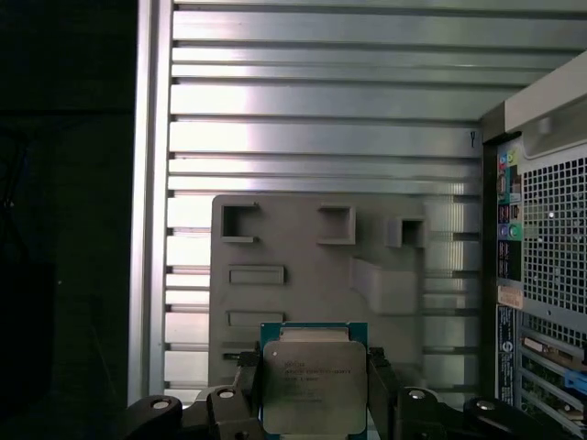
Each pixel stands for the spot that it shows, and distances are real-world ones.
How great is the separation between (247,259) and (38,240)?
46.53 inches

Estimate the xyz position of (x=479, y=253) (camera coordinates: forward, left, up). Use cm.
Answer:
(37.9, -19.6, -3.1)

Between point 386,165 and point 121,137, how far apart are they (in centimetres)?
111.3

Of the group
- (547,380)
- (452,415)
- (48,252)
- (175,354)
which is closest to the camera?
(452,415)

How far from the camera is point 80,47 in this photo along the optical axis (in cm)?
122.9

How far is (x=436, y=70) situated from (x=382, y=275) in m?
0.27

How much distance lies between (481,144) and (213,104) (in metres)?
0.28

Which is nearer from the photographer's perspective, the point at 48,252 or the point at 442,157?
the point at 442,157

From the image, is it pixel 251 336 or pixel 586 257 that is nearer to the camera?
pixel 586 257

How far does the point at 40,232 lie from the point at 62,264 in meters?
0.13

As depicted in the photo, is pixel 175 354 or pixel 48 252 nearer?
pixel 175 354

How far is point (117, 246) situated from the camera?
1226 millimetres

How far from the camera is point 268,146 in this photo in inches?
15.05

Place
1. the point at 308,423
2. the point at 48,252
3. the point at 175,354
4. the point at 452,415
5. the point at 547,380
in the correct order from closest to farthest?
the point at 452,415 → the point at 308,423 → the point at 547,380 → the point at 175,354 → the point at 48,252

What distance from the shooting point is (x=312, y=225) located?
37.3cm

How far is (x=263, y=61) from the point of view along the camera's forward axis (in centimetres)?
38.6

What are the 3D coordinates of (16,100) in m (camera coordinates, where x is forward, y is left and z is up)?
(1.232, 0.941, 0.423)

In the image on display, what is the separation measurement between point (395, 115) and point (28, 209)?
1.32m

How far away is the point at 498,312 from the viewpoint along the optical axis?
0.36 metres

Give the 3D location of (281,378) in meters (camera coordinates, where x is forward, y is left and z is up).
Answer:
(0.148, 0.004, -0.063)

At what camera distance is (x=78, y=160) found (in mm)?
1232

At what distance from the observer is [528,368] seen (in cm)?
34.0

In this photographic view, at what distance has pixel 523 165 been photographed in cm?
32.2
